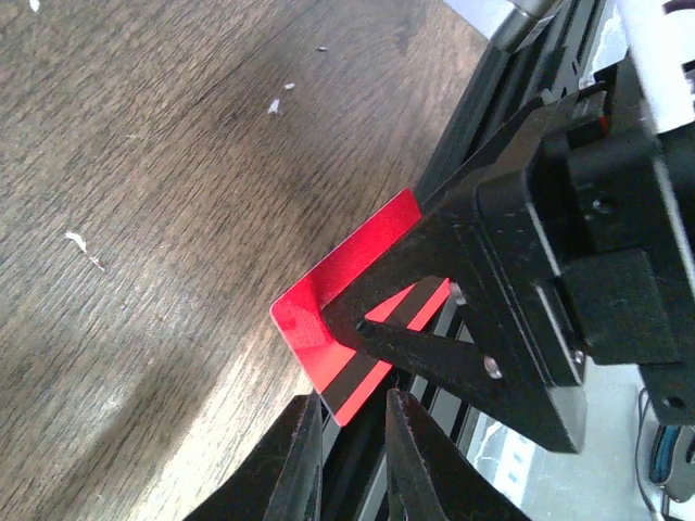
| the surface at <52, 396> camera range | 4 in |
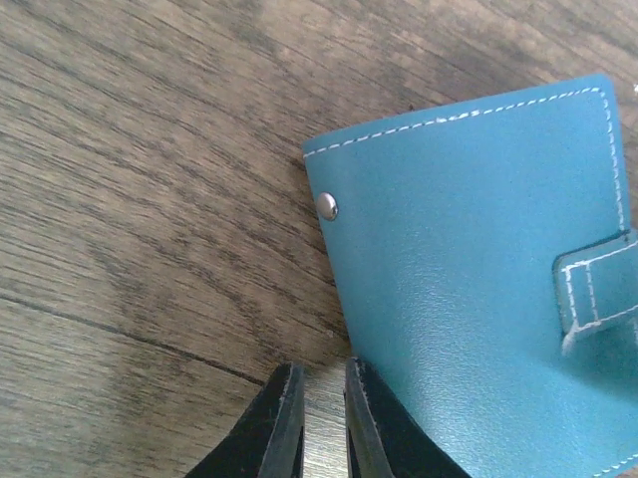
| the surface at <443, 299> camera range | 3 in |
